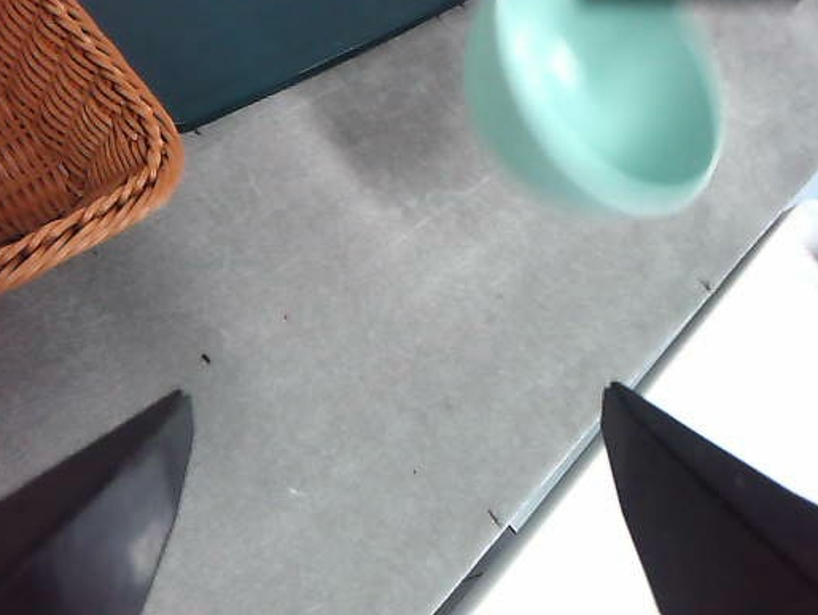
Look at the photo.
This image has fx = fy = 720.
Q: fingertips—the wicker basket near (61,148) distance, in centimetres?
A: The wicker basket near (61,148) is 27 cm away.
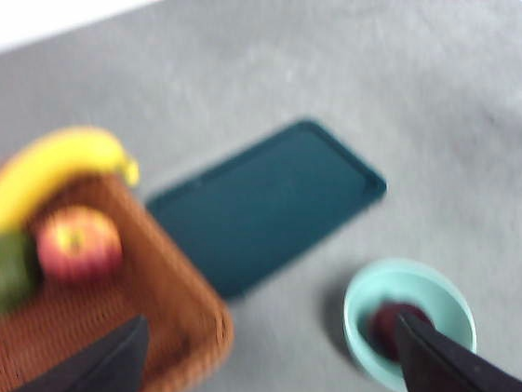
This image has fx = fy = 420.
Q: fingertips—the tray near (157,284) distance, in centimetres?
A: The tray near (157,284) is 30 cm away.
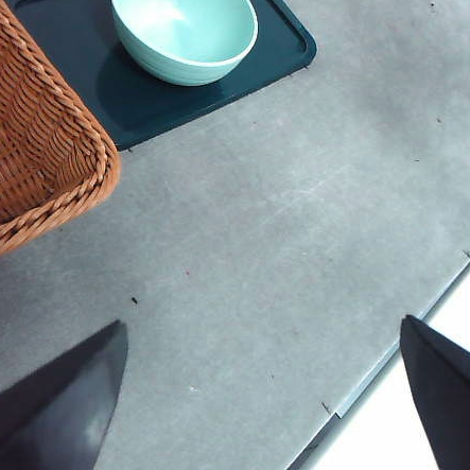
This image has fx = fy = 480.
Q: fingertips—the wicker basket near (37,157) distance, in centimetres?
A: The wicker basket near (37,157) is 28 cm away.
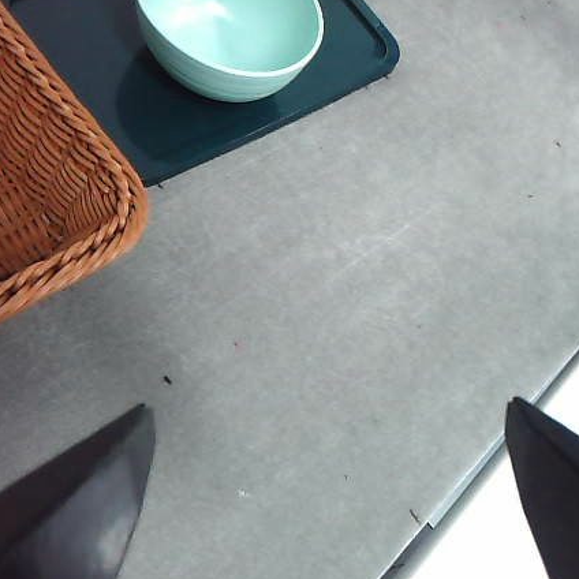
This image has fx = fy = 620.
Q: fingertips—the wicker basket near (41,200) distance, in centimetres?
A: The wicker basket near (41,200) is 28 cm away.
